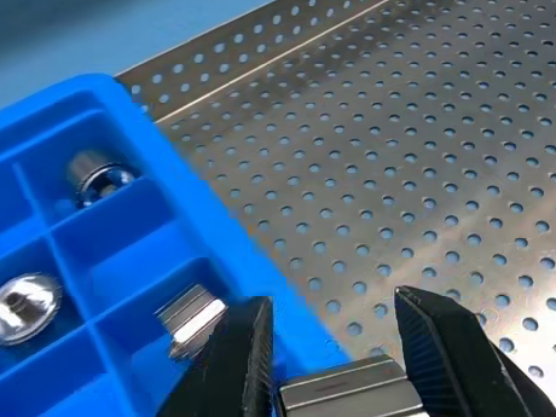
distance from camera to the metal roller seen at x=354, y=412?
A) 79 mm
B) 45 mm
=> A) 79 mm
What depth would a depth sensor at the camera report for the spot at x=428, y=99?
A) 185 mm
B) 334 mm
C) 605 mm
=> B) 334 mm
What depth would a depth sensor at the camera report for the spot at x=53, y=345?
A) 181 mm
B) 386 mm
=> A) 181 mm
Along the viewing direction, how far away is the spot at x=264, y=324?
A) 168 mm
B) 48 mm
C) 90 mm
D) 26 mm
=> C) 90 mm
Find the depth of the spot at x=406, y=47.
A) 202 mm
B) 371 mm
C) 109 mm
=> B) 371 mm
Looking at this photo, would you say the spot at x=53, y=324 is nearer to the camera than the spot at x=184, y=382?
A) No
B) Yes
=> A) No
